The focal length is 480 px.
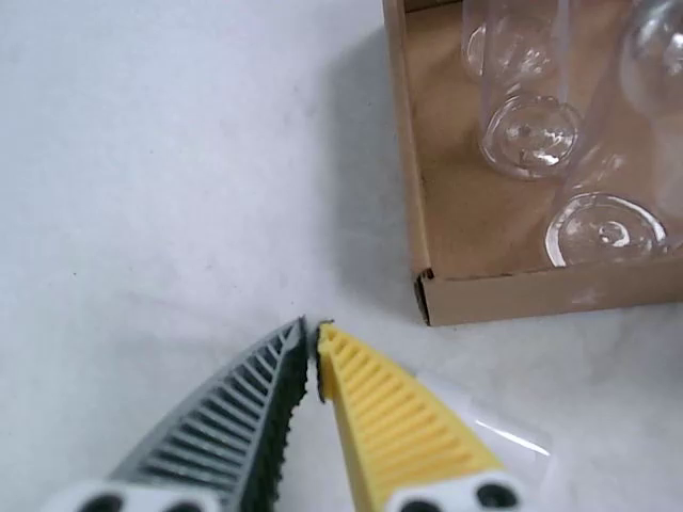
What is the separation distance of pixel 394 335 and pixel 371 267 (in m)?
0.028

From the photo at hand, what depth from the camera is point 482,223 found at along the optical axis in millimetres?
178

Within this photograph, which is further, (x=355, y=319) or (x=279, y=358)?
(x=355, y=319)

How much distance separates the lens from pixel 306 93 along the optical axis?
0.224m

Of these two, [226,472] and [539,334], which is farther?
[539,334]

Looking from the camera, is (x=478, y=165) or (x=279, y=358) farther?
(x=478, y=165)

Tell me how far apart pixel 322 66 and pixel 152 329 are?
0.141 m

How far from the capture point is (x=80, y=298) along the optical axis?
20.6 centimetres

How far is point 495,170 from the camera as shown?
185 mm

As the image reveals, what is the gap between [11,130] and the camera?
26.1cm

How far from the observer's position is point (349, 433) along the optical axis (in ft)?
0.314

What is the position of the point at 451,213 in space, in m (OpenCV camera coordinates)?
(0.042, -0.017, 0.182)

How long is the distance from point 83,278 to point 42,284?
0.021 metres

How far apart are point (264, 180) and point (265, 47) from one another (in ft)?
0.262

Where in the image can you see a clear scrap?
[503,431]

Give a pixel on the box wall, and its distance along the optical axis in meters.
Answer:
(534, 293), 0.136 meters

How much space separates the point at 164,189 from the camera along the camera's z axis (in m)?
0.220

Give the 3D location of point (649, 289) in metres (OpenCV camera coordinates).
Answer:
(0.089, 0.009, 0.140)

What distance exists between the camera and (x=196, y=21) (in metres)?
0.263
